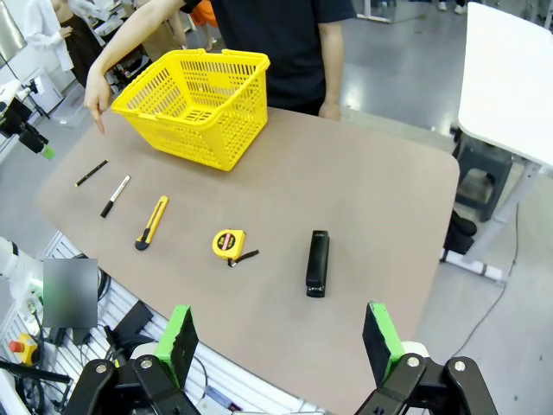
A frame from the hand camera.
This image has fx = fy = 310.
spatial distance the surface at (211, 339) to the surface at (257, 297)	12 cm
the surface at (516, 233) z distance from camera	139 cm
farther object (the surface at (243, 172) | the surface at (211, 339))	the surface at (243, 172)
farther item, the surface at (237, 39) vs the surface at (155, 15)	the surface at (237, 39)
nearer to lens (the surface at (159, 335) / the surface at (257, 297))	the surface at (257, 297)
